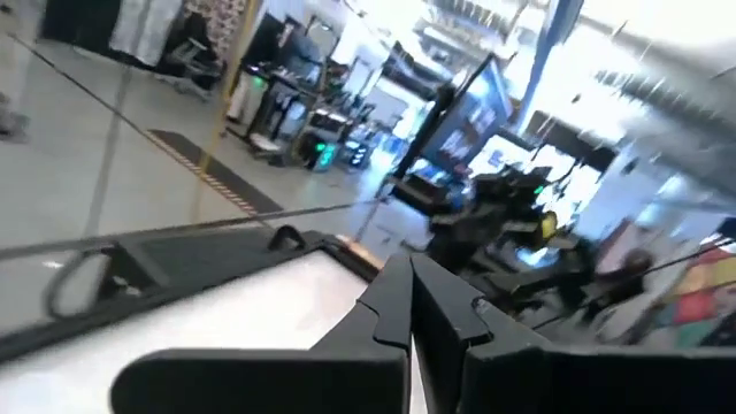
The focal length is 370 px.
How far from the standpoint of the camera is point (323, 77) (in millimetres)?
4689

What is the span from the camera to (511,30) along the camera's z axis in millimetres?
4403

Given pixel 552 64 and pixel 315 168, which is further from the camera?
pixel 315 168

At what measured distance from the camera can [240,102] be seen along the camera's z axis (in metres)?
4.527

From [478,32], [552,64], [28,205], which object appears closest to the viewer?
[28,205]

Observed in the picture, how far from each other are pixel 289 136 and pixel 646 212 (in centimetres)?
422.5

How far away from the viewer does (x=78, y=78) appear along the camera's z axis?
3.538 m

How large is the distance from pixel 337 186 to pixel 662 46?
148.34 inches

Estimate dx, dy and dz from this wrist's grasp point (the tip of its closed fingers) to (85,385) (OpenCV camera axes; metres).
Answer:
(-0.255, 0.131, 0.207)

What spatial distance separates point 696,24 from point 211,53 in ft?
16.708

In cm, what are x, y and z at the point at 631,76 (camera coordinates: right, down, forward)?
(269.7, -139.4, 381.1)

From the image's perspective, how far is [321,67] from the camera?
15.234 feet

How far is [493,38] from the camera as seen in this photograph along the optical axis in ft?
14.668

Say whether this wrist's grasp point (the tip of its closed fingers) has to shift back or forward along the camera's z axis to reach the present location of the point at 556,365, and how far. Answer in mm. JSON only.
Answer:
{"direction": "back", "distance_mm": 75}

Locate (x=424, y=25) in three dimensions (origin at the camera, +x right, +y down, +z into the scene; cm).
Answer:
(67.5, -232.6, 465.0)

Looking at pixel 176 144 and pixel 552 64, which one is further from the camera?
pixel 552 64

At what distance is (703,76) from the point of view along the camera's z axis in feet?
11.611

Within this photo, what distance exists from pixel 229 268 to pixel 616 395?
0.599m

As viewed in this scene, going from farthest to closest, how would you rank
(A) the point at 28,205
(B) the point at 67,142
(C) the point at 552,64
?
(C) the point at 552,64
(B) the point at 67,142
(A) the point at 28,205

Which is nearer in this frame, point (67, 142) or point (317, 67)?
point (67, 142)

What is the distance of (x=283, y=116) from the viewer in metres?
4.648

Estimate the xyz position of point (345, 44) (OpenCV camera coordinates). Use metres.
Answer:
(-0.319, -2.087, 4.640)

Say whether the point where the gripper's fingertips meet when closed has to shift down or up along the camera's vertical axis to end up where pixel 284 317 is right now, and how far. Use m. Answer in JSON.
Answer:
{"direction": "down", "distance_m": 0.140}

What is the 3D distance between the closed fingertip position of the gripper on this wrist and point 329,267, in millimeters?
697

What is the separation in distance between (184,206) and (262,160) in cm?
196.1

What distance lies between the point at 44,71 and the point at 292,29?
8.104ft

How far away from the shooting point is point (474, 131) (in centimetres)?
165.9
